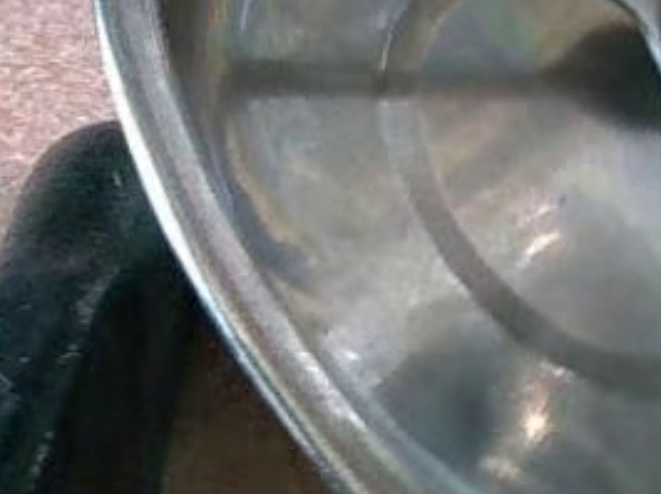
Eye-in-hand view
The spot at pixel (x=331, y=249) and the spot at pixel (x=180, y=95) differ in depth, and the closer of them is the spot at pixel (x=180, y=95).
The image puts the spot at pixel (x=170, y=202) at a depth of 0.069 metres.
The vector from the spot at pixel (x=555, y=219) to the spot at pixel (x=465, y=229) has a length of 0.015 metres.
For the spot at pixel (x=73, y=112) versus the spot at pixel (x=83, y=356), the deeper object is the spot at pixel (x=73, y=112).
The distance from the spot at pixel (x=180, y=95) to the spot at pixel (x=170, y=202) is 0.009 metres.
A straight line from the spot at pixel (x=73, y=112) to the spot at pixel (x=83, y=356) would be 0.055 metres long.
